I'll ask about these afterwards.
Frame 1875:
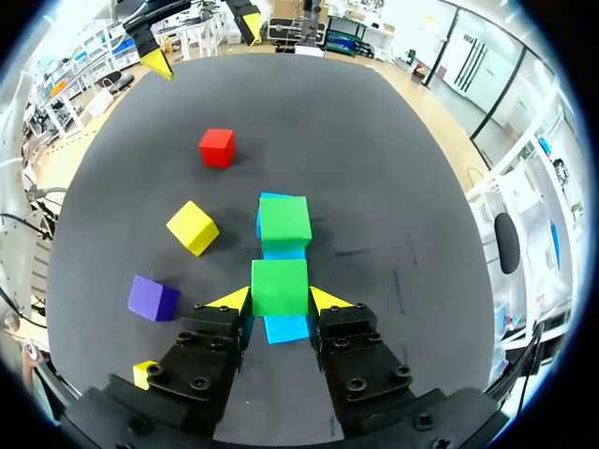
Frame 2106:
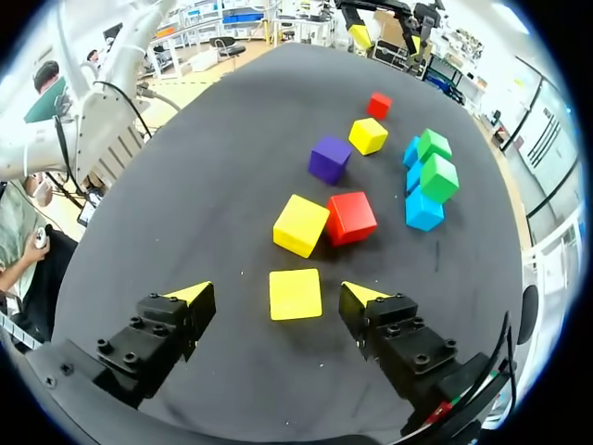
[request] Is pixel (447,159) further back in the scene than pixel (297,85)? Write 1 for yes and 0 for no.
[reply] 0
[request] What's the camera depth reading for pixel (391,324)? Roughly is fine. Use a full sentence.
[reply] The picture puts pixel (391,324) at a depth of 6 centimeters.
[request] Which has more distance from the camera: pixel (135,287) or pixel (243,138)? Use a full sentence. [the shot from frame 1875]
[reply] Between pixel (243,138) and pixel (135,287), the object deeper in the scene is pixel (243,138).
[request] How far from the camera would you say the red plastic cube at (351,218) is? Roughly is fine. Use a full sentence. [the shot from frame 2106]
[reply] Relative to the camera, the red plastic cube at (351,218) sits at a depth of 13 centimeters.
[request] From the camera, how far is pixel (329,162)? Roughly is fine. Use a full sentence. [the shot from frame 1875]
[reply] From the lens, pixel (329,162) is about 22 centimeters away.
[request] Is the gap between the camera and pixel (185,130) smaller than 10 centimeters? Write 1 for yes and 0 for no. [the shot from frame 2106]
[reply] 0
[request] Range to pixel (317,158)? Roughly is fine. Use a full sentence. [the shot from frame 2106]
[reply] The depth of pixel (317,158) is 17 centimeters.
